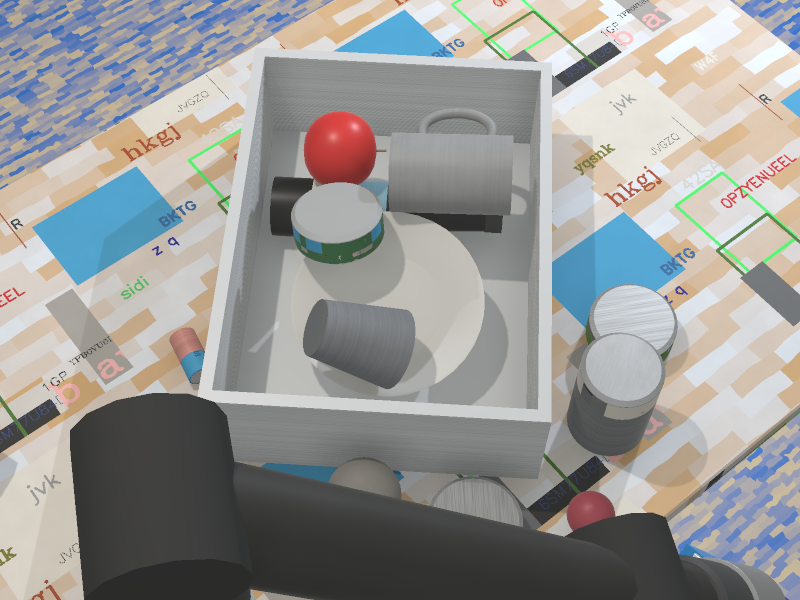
> What's nearer the camera in this picture, the point at (x=695, y=207) or the ball @ (x=588, y=509)?
(A) the point at (x=695, y=207)
(B) the ball @ (x=588, y=509)
(B) the ball @ (x=588, y=509)
> Along the viewing direction, how far away is the can @ (x=634, y=316)?
(A) 0.57 meters
(B) 1.21 meters
(B) 1.21 meters
> How far away from the viewer does the battery @ (x=188, y=353) sit?
(A) 0.85 meters
(B) 1.20 meters
(B) 1.20 meters
> How far from the ball @ (x=588, y=509) is the battery @ (x=188, y=353)?
(A) 0.05 meters
(B) 0.40 meters
(C) 0.10 meters
(D) 0.20 meters
(B) 0.40 meters
